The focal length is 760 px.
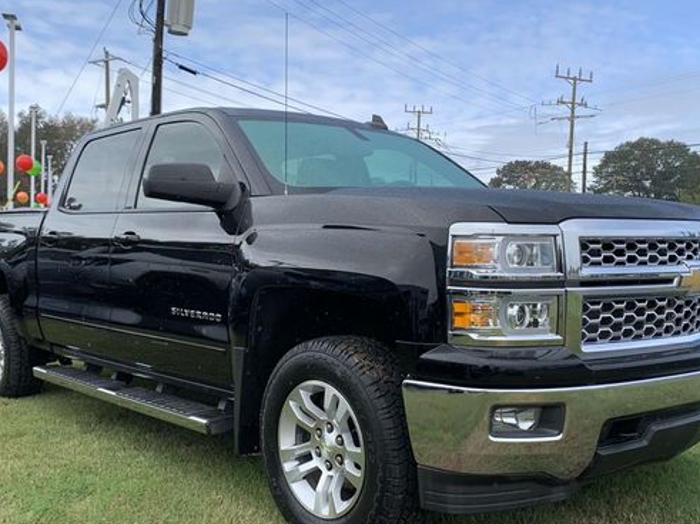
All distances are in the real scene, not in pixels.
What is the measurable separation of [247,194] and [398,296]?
1093 mm

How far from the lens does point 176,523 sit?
3.24 meters

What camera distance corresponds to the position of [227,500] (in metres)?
3.51

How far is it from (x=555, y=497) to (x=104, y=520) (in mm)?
1884

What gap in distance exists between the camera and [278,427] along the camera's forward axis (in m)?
3.20

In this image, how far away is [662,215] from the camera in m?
2.93

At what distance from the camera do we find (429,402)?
2.59 meters

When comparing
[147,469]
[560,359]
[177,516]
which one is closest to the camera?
[560,359]

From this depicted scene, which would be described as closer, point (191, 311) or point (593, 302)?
point (593, 302)

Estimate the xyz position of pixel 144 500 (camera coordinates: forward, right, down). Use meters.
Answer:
(3.49, -0.94, 1.09)

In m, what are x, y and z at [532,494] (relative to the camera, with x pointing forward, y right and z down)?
(2.66, 0.65, 0.83)

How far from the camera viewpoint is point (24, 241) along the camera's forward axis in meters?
5.28

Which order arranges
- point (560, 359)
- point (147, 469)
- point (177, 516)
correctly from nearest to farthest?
point (560, 359), point (177, 516), point (147, 469)

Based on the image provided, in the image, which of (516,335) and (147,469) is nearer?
(516,335)

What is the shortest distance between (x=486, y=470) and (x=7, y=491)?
232 centimetres

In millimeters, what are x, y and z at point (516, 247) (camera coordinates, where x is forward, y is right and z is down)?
(2578, 567, -51)

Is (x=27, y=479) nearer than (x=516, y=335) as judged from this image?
No

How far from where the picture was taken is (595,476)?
2728 millimetres

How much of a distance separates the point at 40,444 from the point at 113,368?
1.89 feet

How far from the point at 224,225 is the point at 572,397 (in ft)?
5.77

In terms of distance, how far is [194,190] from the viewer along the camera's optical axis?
131 inches

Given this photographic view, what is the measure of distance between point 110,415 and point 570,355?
3.60 meters

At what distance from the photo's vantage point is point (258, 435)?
11.3 ft
